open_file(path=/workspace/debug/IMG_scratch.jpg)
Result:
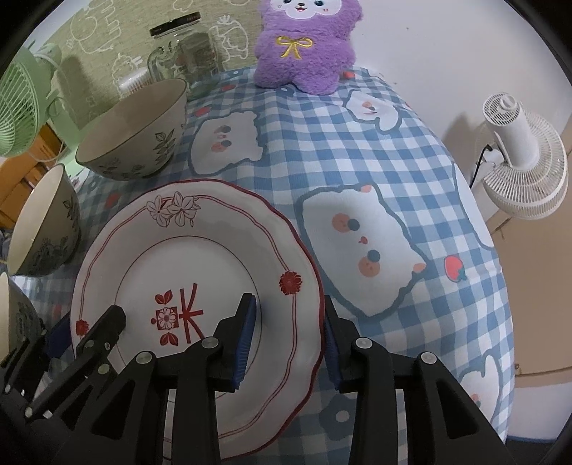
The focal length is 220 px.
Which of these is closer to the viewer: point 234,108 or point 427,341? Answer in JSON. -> {"result": "point 427,341"}
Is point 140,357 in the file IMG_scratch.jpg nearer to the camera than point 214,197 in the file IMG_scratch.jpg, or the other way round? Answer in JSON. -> {"result": "point 140,357 in the file IMG_scratch.jpg"}
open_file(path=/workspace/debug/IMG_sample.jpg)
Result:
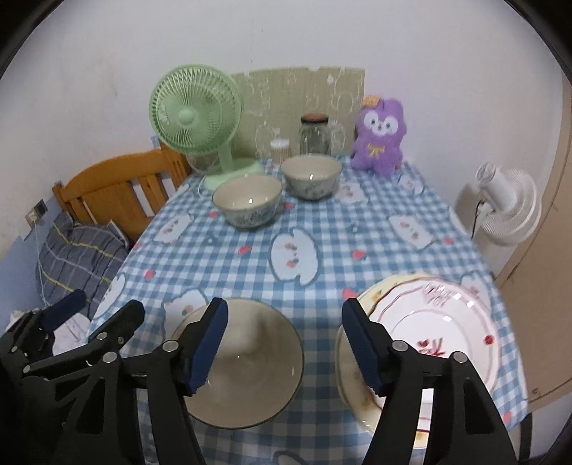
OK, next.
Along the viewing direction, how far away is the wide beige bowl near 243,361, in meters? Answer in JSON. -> {"result_m": 0.187}
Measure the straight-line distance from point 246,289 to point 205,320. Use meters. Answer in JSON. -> {"result_m": 0.218}
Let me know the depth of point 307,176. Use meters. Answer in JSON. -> {"result_m": 0.465}
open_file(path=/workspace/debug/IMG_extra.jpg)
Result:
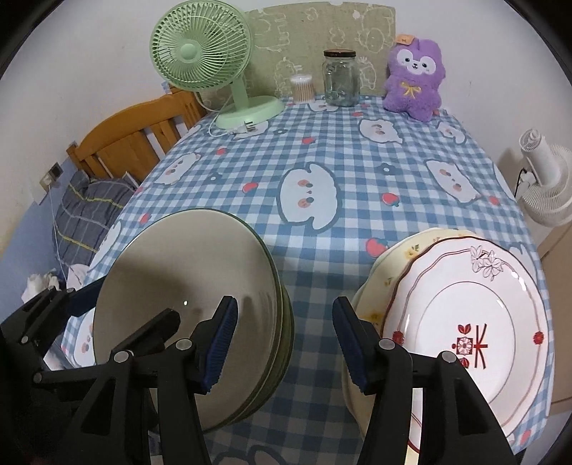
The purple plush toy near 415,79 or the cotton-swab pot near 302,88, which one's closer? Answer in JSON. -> {"result": "purple plush toy"}
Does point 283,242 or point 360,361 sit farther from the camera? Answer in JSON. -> {"result": "point 283,242"}
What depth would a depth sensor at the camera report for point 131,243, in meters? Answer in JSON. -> {"result_m": 0.127}
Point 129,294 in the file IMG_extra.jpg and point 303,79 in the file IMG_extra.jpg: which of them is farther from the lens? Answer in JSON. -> {"result": "point 303,79 in the file IMG_extra.jpg"}
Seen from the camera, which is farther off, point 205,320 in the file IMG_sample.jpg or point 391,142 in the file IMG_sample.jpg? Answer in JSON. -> {"result": "point 391,142 in the file IMG_sample.jpg"}
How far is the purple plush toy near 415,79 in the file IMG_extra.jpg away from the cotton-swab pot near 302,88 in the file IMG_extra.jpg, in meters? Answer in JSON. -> {"result_m": 0.260}
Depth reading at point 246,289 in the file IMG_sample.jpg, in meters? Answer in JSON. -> {"result_m": 0.306}
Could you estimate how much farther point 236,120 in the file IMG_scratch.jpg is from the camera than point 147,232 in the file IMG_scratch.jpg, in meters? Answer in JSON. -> {"result_m": 0.081}
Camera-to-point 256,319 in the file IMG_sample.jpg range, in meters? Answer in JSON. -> {"result_m": 0.202}
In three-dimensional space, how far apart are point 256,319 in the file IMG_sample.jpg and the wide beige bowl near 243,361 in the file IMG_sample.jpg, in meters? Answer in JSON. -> {"result_m": 0.044}
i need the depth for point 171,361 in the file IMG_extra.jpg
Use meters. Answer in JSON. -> {"result_m": 0.062}
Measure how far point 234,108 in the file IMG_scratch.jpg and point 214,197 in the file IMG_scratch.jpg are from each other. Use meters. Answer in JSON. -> {"result_m": 0.172}
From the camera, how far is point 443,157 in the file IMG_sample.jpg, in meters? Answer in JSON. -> {"result_m": 0.558}
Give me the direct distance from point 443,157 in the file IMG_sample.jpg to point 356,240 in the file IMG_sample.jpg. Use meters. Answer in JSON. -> {"result_m": 0.546}
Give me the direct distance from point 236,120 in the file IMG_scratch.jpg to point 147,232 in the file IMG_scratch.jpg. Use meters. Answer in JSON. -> {"result_m": 0.159}
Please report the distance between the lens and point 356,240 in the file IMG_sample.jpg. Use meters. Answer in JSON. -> {"result_m": 0.359}
